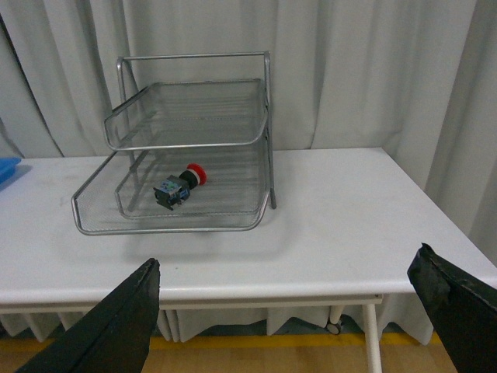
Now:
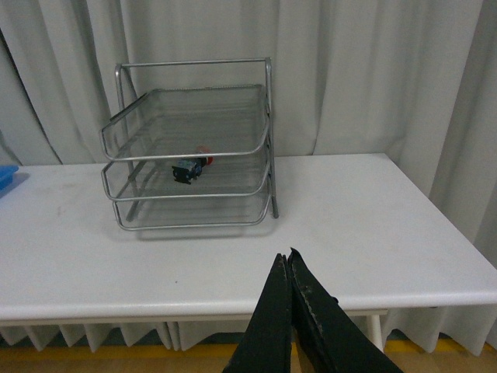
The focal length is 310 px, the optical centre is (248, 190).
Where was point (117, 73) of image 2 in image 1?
[119, 66]
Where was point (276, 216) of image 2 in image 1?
[274, 206]
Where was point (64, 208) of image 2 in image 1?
[66, 199]
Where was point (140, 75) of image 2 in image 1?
[141, 69]
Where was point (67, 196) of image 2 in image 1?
[69, 188]
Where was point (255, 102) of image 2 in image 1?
[254, 96]
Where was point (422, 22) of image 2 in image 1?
[419, 18]
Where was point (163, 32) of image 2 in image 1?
[164, 26]
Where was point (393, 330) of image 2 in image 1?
[389, 323]
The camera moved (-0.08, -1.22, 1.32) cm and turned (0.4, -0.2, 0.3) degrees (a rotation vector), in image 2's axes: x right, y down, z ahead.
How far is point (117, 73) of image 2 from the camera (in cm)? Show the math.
In image 1: (119, 66)
Lens distortion: small
Without the rotation = (119, 66) rotated by (-0.4, 0.2, -0.3) degrees = (120, 69)
Parallax in y = 69 - 73 = -4 px, too small to triangulate
Estimated depth ≈ 56.7 cm
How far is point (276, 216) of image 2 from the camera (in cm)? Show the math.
In image 1: (274, 206)
Lens distortion: small
Without the rotation = (274, 206) rotated by (-0.4, 0.2, -0.3) degrees = (275, 208)
Parallax in y = 208 - 216 = -8 px, too small to triangulate
Estimated depth ≈ 57.6 cm
